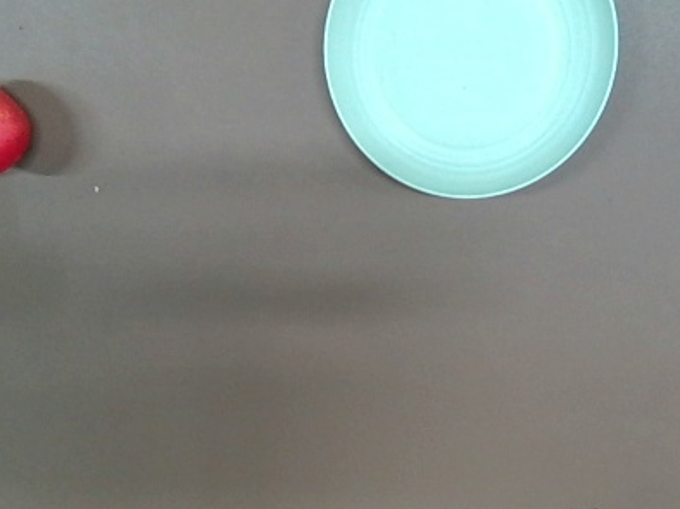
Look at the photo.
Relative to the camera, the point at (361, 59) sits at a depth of 21.2 inches.
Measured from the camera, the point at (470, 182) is 21.5 inches away.
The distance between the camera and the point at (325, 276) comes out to 23.8 inches.
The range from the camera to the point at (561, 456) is 23.9 inches.
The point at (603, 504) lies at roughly 24.2 inches from the camera.
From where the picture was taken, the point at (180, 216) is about 24.1 inches away.
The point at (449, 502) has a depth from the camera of 25.3 inches.
